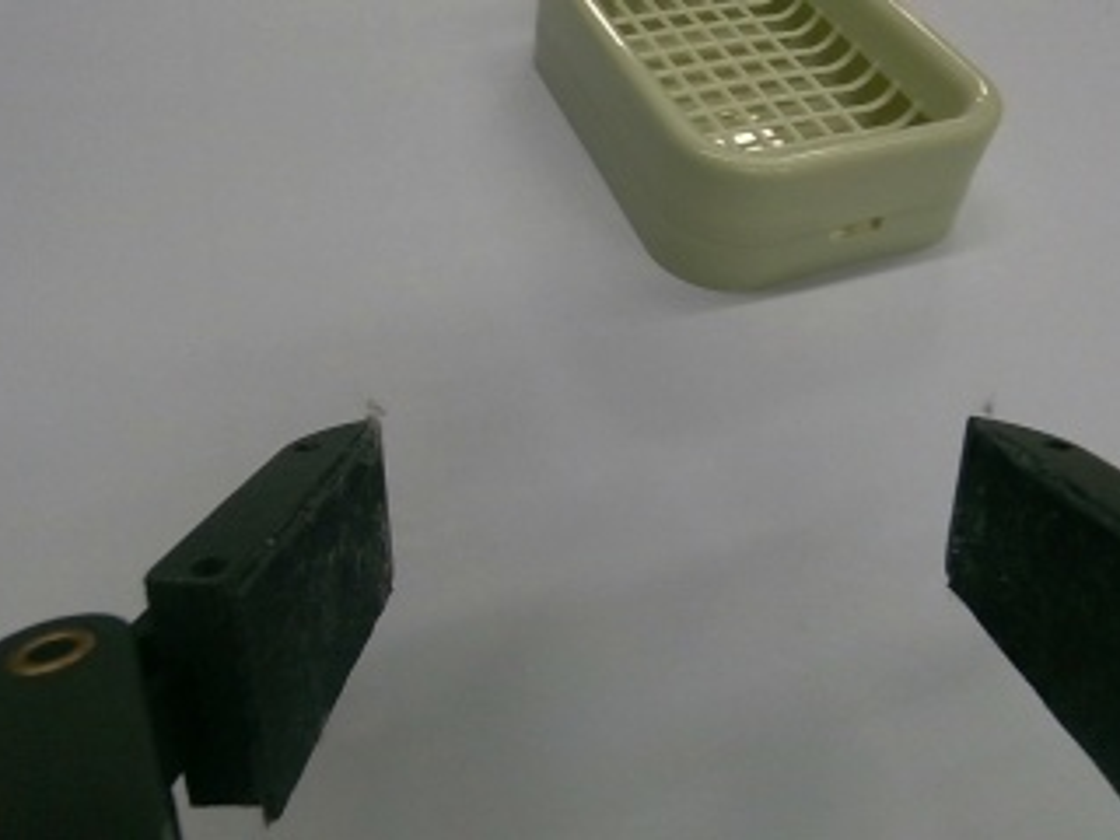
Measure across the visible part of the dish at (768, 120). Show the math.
Actual size ≈ 9.9 cm
Edges: (582, 145), (985, 145)
Size in the image = 985 − 582 = 403 px
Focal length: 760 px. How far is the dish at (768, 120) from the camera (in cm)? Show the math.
Distance = focal length × actual size / size in the image = 760 × 9.9 / 403 = 18.7 cm
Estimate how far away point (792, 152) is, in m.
0.160
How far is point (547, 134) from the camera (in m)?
0.214
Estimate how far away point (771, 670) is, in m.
0.129
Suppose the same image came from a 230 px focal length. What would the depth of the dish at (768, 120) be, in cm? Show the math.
Distance = focal length × actual size / size in the image = 230 × 9.9 / 403 = 5.7 cm
